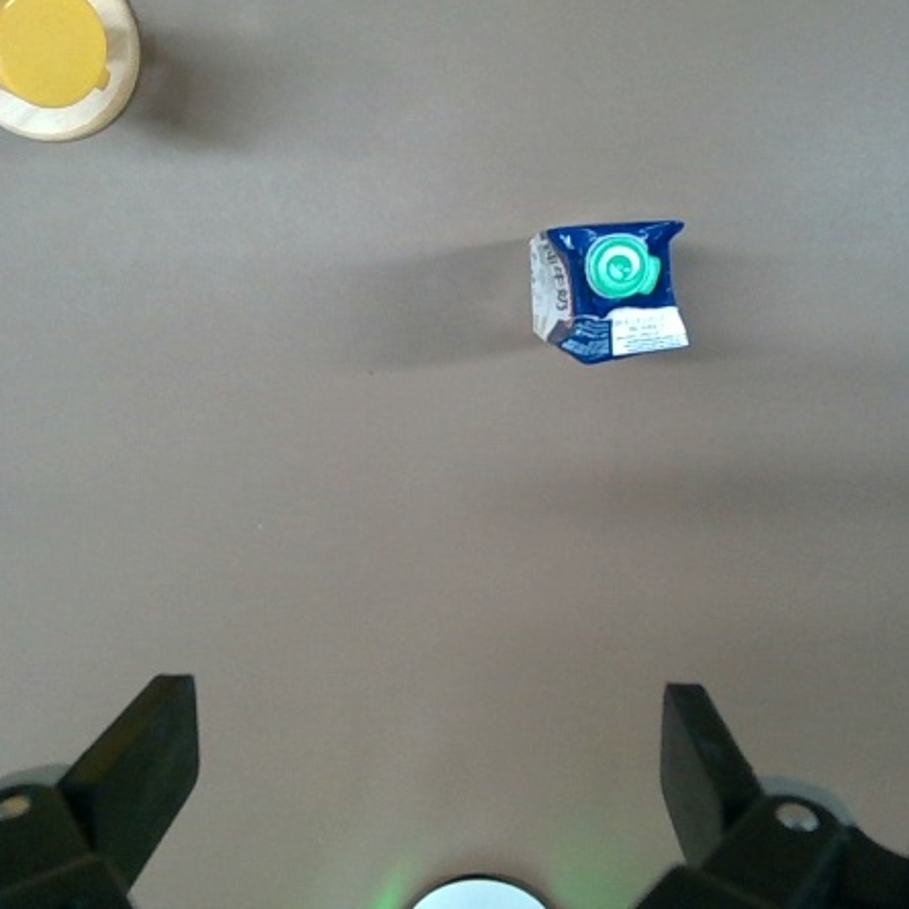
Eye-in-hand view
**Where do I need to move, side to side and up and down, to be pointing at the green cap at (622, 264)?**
8.2 centimeters to the right, 12.4 centimeters up

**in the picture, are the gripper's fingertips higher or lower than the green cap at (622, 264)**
lower

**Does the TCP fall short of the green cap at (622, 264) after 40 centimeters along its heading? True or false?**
false

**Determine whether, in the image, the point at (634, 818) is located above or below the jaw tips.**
below

